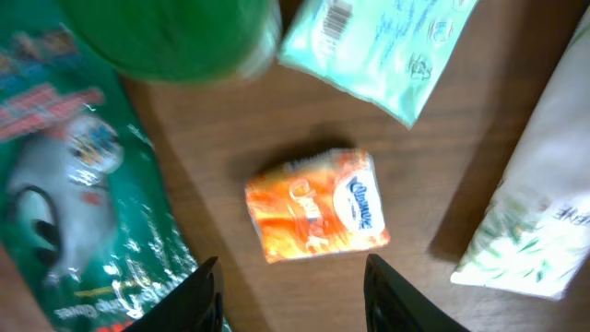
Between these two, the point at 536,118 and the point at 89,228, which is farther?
the point at 89,228

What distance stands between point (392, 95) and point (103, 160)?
0.17m

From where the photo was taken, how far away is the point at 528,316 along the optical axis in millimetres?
207

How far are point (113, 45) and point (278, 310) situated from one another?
195 millimetres

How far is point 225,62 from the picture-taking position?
0.336 feet

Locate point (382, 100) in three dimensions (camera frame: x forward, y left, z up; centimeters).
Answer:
(16.3, -4.7, 3.6)

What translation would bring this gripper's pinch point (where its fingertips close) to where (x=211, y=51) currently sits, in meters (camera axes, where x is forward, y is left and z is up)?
(0.003, 0.027, 0.072)

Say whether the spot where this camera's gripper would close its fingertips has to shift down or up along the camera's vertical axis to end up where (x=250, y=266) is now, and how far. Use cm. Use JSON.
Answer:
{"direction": "down", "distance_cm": 3.7}

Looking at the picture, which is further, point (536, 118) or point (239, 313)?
point (239, 313)

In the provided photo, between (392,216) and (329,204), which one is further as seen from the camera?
(392,216)

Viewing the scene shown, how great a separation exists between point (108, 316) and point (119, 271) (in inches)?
1.63

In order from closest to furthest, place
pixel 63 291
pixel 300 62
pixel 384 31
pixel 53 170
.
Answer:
pixel 384 31, pixel 300 62, pixel 53 170, pixel 63 291

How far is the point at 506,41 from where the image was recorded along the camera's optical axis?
0.542 ft

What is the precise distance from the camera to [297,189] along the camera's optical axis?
0.17 m

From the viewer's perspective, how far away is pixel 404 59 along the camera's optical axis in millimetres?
144

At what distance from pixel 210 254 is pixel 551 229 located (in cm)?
20.5

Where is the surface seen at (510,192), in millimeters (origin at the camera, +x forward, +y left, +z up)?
(166, -120, -14)

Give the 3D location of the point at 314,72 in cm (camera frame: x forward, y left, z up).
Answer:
(16.3, -1.0, 5.1)

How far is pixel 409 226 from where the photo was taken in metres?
0.20

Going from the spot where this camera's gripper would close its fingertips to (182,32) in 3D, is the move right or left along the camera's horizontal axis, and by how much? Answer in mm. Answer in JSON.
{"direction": "left", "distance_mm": 36}

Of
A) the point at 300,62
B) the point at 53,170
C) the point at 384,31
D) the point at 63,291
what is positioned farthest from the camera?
the point at 63,291

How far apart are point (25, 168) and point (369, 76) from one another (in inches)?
8.39

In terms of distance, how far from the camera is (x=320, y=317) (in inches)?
8.62

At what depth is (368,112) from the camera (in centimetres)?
18.0

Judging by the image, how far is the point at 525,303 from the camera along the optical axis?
0.671 feet

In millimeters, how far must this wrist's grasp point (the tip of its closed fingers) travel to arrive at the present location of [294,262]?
118

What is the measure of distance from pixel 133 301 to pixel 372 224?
17.0 centimetres
